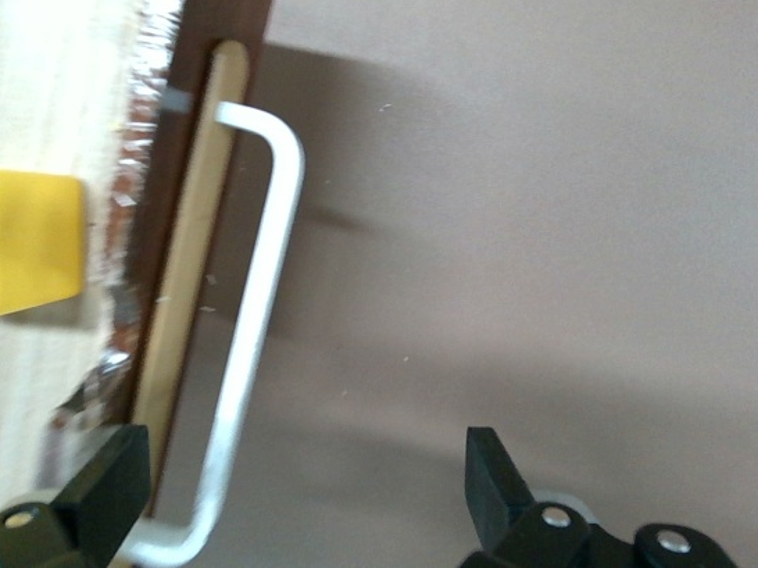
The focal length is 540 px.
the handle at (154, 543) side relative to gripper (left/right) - Left
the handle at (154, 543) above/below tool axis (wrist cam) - 4.6 cm down
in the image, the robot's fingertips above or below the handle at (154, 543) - Above
